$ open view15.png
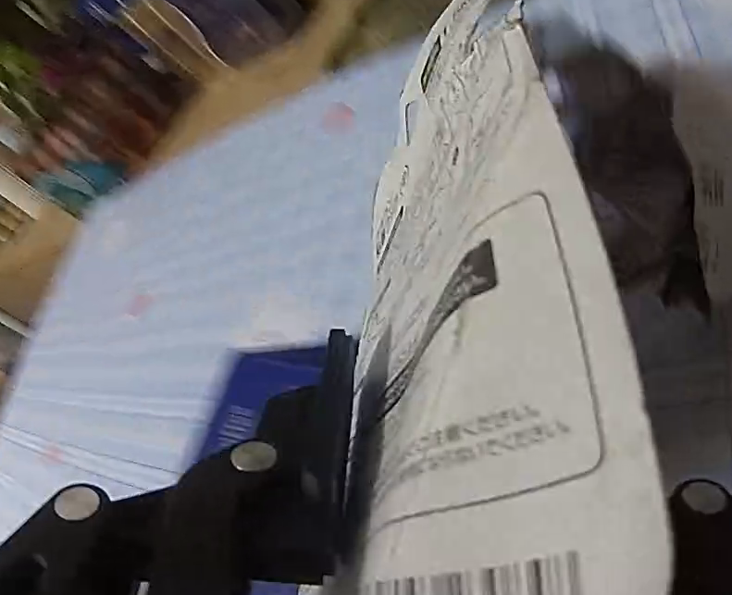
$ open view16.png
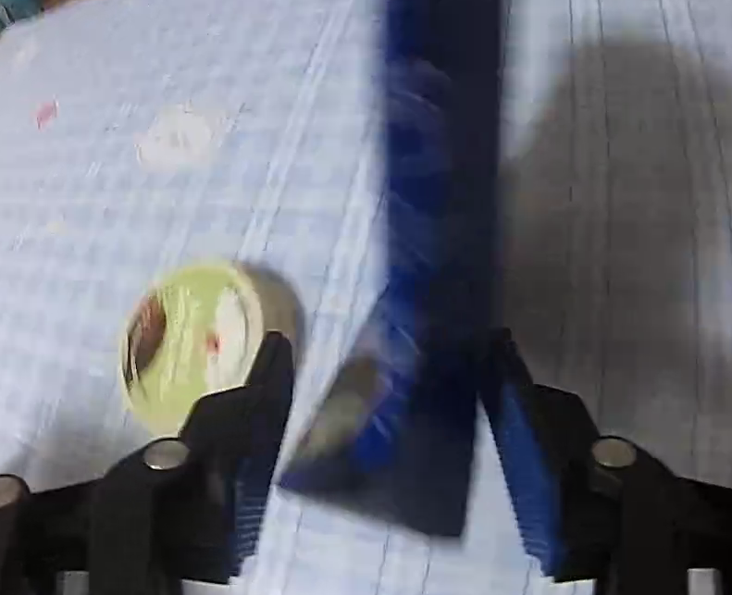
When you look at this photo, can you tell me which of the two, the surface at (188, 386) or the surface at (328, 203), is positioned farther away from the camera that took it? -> The surface at (328, 203).
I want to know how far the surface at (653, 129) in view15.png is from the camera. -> 139 mm.
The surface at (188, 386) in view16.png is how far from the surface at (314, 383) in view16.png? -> 52 mm.
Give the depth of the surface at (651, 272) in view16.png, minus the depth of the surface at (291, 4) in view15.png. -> -423 mm.
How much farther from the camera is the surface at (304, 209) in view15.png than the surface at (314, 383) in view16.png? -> 140 mm.
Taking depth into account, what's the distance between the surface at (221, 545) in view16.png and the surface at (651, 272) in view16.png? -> 183 mm.
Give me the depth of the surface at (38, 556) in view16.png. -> 68 mm.
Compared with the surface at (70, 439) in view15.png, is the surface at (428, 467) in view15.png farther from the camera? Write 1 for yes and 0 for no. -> 0
